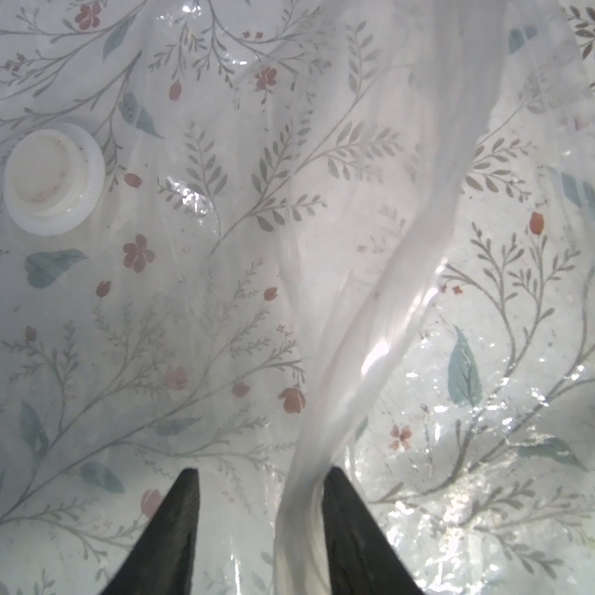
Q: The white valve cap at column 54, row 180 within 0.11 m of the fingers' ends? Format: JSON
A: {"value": false}
